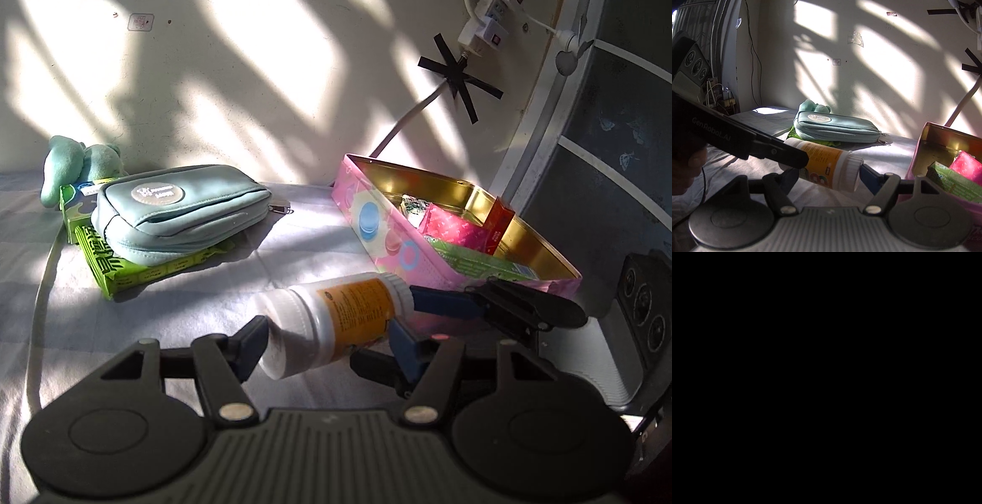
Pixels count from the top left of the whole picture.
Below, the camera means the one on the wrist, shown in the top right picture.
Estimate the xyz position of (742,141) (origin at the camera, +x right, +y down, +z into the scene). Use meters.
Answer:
(-0.057, 0.005, 0.080)

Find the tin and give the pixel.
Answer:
[920, 147]

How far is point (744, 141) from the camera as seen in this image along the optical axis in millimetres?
81

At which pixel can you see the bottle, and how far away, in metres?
(827, 165), 0.137 metres

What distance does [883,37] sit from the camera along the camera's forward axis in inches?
13.64

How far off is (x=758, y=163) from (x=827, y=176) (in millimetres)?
194

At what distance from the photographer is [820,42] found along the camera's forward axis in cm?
47.2

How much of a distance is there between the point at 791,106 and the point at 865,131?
0.457m

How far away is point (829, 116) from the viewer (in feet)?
1.237

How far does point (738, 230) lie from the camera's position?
0.038m

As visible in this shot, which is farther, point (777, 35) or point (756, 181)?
point (777, 35)

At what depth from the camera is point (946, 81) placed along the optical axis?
28.7 centimetres

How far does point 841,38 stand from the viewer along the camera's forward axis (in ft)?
1.381

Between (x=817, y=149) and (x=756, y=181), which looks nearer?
(x=756, y=181)

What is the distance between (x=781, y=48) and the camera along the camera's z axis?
1.946 feet

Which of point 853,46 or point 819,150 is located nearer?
point 819,150

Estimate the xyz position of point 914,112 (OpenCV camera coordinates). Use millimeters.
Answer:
(252, -65, 378)

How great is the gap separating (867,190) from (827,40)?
50.2cm

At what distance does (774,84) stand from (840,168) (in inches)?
28.22
